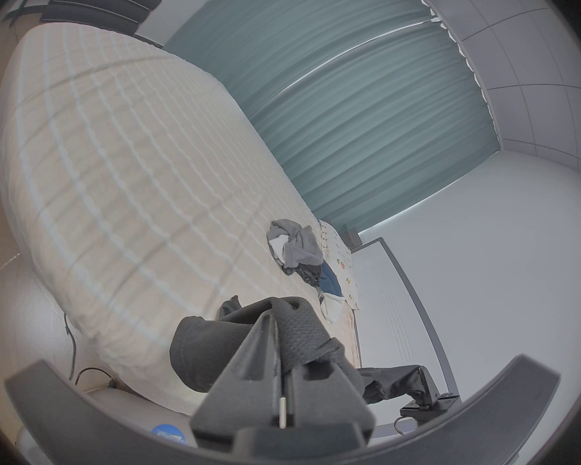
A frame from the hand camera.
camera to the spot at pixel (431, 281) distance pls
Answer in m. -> 0.91
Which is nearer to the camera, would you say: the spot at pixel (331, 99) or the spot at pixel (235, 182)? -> spot at pixel (235, 182)
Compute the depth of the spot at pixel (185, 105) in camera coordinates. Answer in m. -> 0.50
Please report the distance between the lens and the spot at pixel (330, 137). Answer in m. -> 1.49
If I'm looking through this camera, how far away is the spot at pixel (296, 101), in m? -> 1.36
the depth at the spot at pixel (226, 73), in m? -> 1.26
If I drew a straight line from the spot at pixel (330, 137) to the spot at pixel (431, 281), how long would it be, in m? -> 1.45
